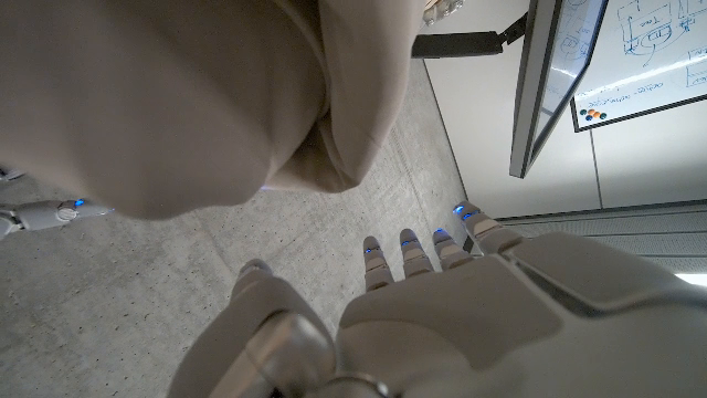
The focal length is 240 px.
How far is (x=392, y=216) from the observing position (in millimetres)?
1496

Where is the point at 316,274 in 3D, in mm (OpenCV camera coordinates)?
(-163, 250, 1046)

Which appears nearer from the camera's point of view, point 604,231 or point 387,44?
point 387,44

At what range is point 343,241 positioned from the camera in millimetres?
1174

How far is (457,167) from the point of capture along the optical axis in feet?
7.357

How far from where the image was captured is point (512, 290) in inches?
2.28

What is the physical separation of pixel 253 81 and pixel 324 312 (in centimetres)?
108.1

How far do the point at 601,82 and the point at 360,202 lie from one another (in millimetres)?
1415

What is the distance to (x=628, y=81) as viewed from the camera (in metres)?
1.254

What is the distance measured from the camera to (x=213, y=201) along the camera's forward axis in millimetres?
80

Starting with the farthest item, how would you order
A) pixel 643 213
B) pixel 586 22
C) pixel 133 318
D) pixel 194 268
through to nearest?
1. pixel 643 213
2. pixel 194 268
3. pixel 133 318
4. pixel 586 22

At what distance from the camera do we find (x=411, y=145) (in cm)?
170.9

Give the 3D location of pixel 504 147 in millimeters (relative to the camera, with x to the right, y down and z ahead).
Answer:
(1169, -456, 1915)

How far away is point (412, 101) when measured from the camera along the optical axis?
174.9 cm

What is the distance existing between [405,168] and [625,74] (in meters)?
1.171

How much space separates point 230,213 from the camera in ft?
2.657

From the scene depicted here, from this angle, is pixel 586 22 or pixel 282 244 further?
pixel 282 244

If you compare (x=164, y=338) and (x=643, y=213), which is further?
(x=643, y=213)

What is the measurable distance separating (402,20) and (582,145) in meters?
2.217

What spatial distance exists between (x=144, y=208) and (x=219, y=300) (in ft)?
2.774

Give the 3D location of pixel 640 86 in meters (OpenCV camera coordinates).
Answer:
(1.449, -0.580, 1.244)

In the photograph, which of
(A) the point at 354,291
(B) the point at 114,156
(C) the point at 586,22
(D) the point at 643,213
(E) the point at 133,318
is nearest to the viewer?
(B) the point at 114,156

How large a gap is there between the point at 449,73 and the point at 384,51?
2.157 meters
